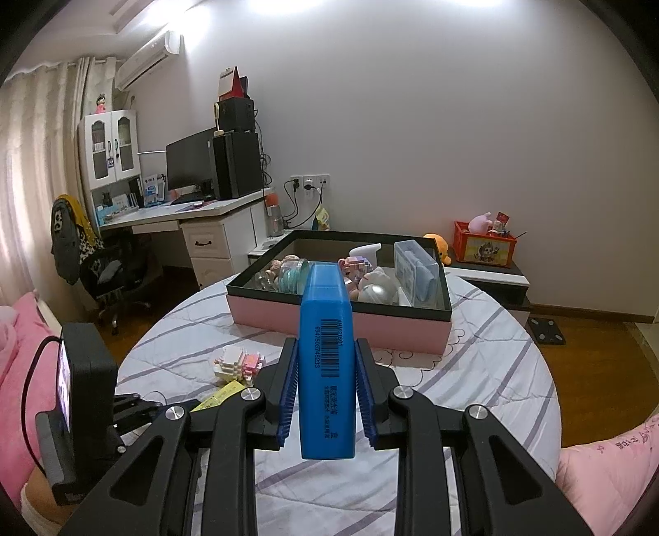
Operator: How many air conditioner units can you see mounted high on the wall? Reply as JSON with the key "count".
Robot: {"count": 1}
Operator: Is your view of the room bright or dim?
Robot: The view is bright, with the room well lit.
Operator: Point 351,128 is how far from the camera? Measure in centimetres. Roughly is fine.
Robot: 120 centimeters
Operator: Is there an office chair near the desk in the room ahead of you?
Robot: Yes, a dark office chair stands by the desk on the left.
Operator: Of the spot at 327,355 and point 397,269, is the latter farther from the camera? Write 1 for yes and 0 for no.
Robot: 1
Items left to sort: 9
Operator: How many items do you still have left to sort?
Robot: There are 9 items left to sort.
